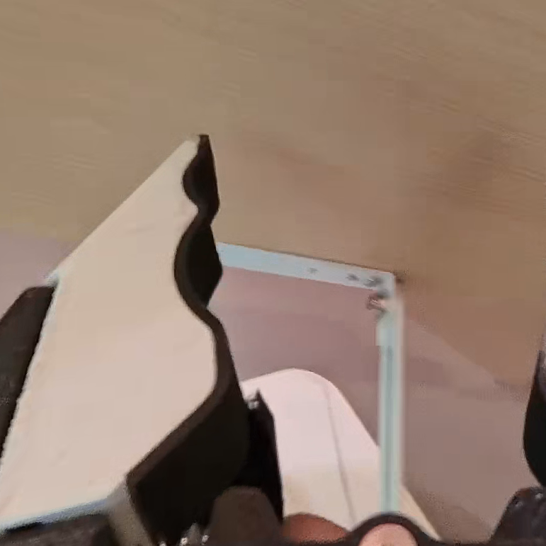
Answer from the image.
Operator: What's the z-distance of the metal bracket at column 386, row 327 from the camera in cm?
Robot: around 26.8 centimeters
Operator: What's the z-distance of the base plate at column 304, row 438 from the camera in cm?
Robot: around 35.6 centimeters
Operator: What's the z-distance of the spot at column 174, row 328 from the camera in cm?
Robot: around 8.7 centimeters
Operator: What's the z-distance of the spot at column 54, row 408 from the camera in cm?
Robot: around 7.9 centimeters
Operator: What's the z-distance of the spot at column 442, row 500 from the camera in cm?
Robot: around 35.2 centimeters
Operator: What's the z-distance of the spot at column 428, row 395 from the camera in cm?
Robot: around 41.4 centimeters
